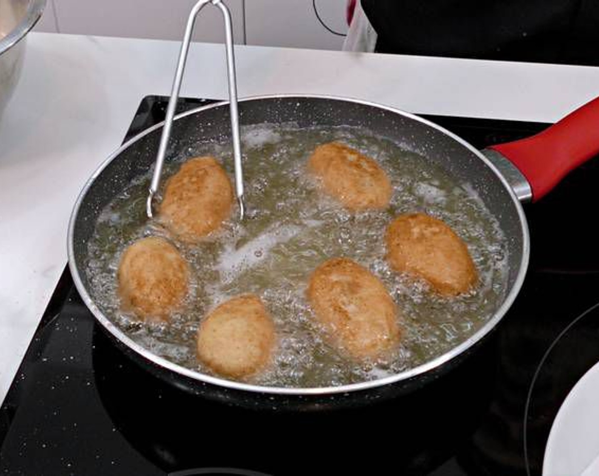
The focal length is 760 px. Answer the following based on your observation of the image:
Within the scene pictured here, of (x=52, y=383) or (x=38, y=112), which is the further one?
(x=38, y=112)

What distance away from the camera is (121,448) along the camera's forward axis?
2.13ft

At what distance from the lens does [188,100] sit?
3.37ft

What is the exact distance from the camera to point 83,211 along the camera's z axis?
75cm

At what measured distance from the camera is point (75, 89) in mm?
1088

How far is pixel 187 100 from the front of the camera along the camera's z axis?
1.03m

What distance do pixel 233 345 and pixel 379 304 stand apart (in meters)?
0.14

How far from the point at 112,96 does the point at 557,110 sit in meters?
0.62

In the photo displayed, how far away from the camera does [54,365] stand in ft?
2.34

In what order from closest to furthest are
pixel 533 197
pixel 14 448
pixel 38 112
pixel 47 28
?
pixel 14 448
pixel 533 197
pixel 38 112
pixel 47 28

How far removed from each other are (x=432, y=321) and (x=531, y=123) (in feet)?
1.38

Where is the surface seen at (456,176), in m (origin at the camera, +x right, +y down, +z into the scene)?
(0.18, -0.07, 0.87)

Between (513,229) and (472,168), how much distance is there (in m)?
0.11

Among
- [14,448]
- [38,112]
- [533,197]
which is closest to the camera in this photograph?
[14,448]

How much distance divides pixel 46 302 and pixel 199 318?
0.20m

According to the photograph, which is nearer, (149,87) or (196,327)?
(196,327)

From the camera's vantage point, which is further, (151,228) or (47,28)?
(47,28)

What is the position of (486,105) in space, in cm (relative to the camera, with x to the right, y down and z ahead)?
(26, -18, 106)

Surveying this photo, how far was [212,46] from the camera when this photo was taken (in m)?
1.15

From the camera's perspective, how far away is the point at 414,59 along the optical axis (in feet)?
3.70

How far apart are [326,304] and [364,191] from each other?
179 millimetres

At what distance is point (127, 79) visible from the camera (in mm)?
1104

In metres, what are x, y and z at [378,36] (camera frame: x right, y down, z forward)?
(0.14, -0.35, 1.31)
